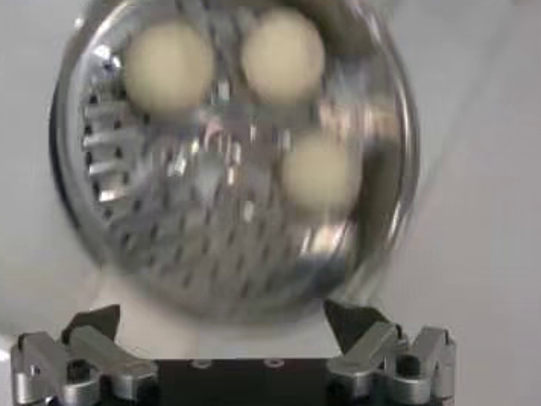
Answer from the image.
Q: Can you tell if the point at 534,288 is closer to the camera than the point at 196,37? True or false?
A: False
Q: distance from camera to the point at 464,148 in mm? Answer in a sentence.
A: I'd estimate 730 mm.
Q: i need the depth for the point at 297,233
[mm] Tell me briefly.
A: Depth: 470 mm.
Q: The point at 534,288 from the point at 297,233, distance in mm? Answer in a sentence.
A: It comes to 236 mm.
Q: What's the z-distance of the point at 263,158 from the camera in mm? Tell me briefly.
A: About 458 mm.
